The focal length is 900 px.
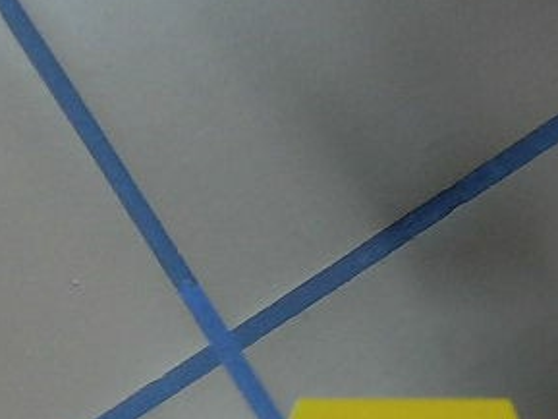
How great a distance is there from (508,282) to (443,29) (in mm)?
114

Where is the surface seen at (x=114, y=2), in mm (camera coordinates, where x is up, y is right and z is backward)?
(91, -72, -421)

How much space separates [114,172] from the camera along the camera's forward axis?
16.43 inches

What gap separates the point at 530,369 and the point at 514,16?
0.507ft

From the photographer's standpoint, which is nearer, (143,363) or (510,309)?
(510,309)

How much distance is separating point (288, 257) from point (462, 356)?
0.291 feet

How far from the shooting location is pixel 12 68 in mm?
428

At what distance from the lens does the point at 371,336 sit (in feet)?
1.287

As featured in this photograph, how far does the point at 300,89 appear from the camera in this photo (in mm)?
403

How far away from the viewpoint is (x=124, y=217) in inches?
16.35

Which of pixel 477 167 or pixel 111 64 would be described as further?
pixel 111 64

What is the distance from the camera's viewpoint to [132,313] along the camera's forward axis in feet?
1.352

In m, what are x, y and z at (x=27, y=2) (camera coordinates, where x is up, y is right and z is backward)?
(0.091, -0.111, -0.428)

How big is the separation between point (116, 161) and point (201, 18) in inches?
2.91

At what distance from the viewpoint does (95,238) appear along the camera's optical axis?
417 mm

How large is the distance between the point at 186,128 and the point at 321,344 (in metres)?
0.114

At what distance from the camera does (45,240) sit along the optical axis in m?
0.421

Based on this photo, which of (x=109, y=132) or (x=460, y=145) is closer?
(x=460, y=145)

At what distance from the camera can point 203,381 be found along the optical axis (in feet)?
1.329

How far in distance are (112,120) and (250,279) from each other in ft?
0.307

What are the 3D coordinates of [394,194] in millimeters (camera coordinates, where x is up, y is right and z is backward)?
(7, 51, -394)
